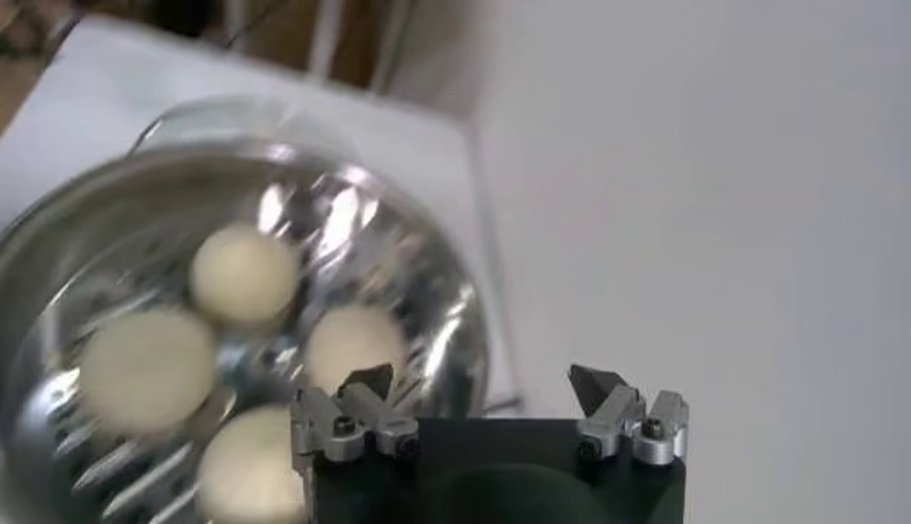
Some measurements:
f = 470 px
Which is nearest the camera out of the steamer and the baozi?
The baozi.
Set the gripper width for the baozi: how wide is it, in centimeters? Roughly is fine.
Around 7 cm.
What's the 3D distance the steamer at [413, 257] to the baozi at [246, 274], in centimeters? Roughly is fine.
Around 13 cm.
